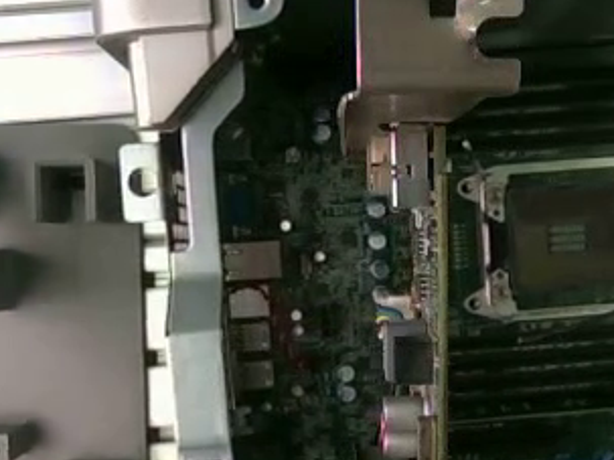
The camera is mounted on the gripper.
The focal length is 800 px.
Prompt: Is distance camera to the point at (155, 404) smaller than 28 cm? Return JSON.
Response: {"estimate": false}

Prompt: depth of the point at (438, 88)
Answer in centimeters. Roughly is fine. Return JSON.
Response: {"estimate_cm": 13}

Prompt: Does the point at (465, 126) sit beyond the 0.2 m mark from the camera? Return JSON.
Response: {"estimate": true}

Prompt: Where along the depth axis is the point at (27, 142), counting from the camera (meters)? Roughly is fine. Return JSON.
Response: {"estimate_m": 0.41}

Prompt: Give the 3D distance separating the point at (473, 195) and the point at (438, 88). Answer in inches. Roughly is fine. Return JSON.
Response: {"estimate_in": 10}

